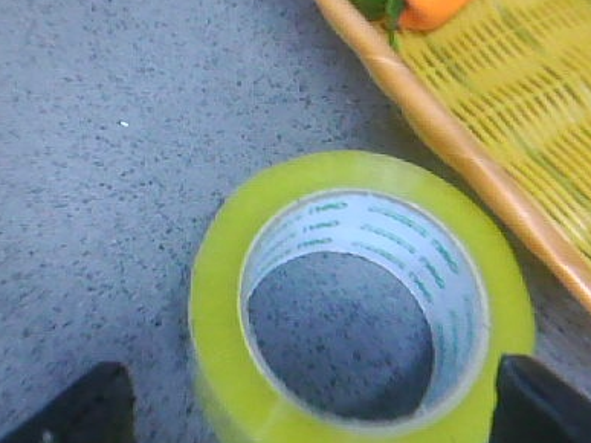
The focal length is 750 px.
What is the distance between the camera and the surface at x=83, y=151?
approximately 29.4 centimetres
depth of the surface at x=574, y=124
approximately 32.9 centimetres
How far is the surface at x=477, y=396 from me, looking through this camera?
approximately 22.7 centimetres
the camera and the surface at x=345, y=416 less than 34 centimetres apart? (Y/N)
Y
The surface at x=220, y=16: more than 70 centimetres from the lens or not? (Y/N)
N
